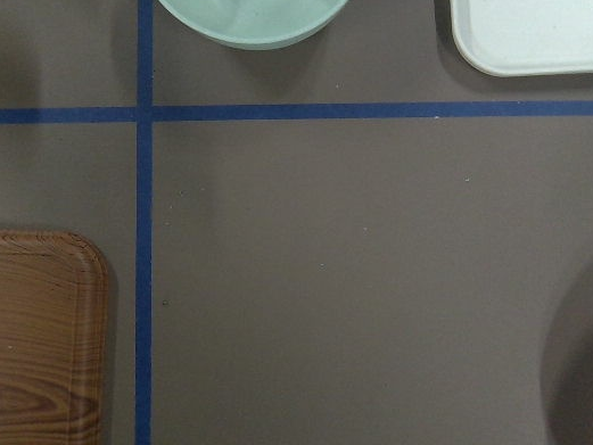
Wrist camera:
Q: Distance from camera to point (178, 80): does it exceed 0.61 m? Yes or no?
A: No.
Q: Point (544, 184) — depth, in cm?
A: Point (544, 184) sits about 34.1 cm away.
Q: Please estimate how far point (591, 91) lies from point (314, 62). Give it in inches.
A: That's roughly 7.2 in.
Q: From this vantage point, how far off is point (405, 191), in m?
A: About 0.343 m.
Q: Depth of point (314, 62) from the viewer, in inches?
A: It's 13.7 in away.
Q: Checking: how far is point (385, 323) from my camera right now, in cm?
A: 34.1 cm, roughly.
